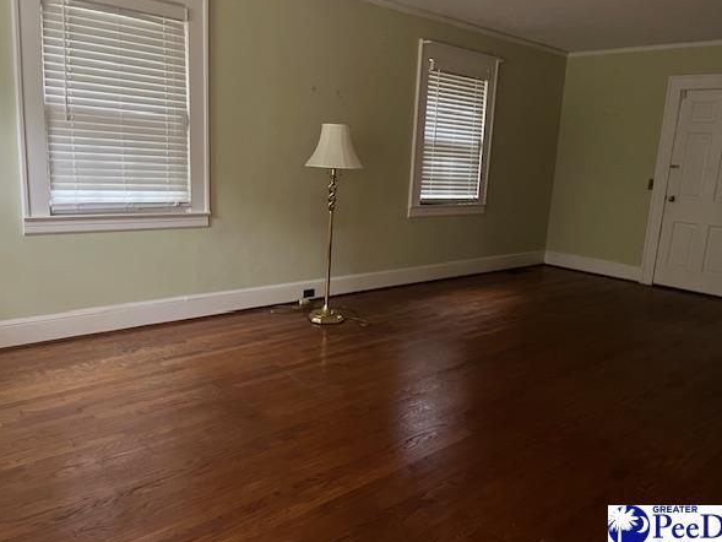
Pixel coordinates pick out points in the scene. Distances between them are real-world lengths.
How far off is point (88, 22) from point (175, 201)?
1191 mm

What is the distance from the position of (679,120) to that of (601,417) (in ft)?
13.7

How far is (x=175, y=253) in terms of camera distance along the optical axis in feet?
13.2

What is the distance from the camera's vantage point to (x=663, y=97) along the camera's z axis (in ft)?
19.2

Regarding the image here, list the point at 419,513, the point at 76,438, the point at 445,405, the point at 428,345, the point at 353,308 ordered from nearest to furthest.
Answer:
the point at 419,513 < the point at 76,438 < the point at 445,405 < the point at 428,345 < the point at 353,308

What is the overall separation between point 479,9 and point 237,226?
2.81m

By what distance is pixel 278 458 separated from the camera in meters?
2.39

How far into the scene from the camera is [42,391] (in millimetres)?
2902

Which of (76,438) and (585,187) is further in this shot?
(585,187)

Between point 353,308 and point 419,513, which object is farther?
point 353,308

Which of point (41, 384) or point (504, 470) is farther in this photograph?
point (41, 384)

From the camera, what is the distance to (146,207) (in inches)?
150

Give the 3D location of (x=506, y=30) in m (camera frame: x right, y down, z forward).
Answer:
(1.45, -2.39, 5.60)

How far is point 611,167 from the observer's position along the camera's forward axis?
636 cm

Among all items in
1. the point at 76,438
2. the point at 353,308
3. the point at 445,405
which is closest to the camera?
the point at 76,438

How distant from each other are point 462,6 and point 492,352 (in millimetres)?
2989

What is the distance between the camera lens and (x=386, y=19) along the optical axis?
15.8 ft

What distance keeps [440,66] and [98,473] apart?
4.44 m

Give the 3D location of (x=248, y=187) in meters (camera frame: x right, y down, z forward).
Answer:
(-0.84, -0.63, 4.26)

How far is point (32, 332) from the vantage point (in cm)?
352

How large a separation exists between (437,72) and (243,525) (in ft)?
14.6

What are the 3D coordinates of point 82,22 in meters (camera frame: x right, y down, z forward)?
(-1.63, -1.46, 3.35)

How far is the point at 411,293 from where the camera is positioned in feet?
17.3
